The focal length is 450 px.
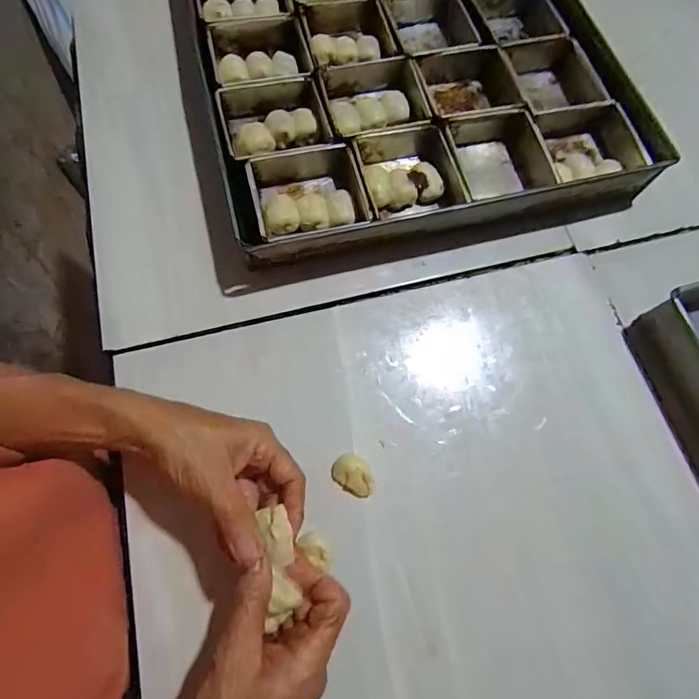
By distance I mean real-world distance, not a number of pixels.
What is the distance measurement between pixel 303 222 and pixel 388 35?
0.963 ft

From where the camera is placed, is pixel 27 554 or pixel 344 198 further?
pixel 344 198

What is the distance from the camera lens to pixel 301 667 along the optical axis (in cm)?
28.2

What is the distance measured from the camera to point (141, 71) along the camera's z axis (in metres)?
0.620

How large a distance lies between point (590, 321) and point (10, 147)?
3.826 feet

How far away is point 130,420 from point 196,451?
0.051m

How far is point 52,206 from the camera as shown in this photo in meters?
1.045

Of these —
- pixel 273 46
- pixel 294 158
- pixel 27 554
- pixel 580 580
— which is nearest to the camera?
pixel 27 554

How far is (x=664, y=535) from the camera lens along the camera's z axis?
391mm

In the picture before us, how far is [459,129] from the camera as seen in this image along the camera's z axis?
49.1 centimetres

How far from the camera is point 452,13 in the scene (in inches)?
21.50

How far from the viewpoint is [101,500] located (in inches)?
15.39

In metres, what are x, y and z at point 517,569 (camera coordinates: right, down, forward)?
(0.143, 0.185, 0.404)

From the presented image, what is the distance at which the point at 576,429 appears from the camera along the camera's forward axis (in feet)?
1.391

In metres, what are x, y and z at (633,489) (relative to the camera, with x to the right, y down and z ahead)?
(0.245, 0.118, 0.406)

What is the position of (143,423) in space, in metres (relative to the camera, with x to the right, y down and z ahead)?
(-0.140, 0.049, 0.309)

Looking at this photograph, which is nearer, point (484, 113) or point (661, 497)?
point (661, 497)

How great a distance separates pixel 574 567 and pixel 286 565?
0.246 metres

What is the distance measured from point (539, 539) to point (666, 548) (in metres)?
0.096

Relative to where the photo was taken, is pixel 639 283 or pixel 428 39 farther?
pixel 428 39

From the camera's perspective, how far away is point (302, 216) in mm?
447

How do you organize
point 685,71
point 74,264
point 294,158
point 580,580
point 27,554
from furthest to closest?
point 74,264
point 685,71
point 294,158
point 580,580
point 27,554

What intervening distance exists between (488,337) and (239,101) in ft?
1.239
